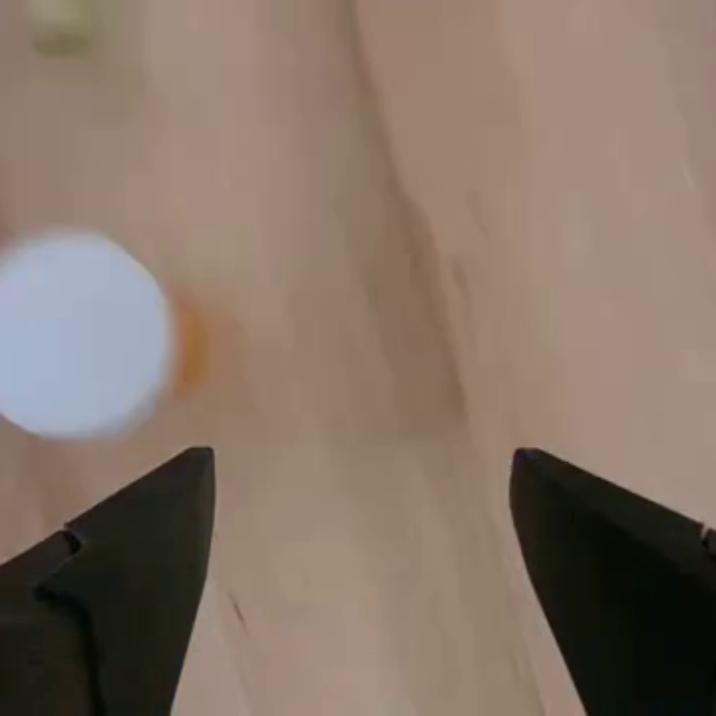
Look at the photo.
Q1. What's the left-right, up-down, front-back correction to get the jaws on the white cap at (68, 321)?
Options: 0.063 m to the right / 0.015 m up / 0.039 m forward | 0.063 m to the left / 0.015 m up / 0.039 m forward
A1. 0.063 m to the left / 0.015 m up / 0.039 m forward

